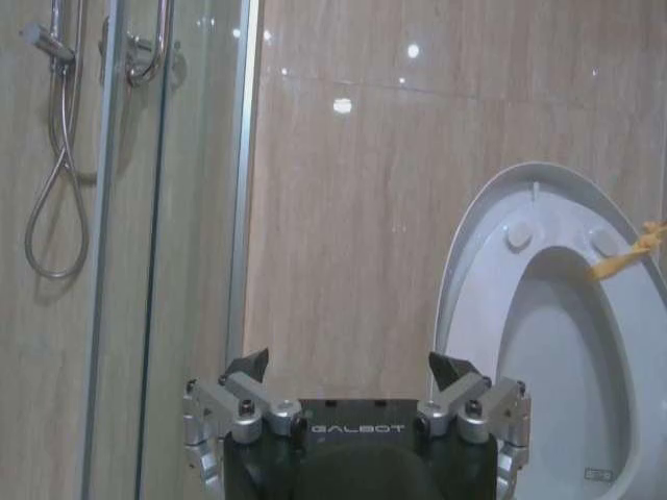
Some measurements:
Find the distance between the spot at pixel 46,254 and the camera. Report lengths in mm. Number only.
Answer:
843
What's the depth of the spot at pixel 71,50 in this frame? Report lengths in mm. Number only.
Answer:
842
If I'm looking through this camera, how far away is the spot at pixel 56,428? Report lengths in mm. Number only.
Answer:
814
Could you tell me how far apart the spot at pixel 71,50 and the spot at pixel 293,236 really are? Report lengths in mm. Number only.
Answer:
651
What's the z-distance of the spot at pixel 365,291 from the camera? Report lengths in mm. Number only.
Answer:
859
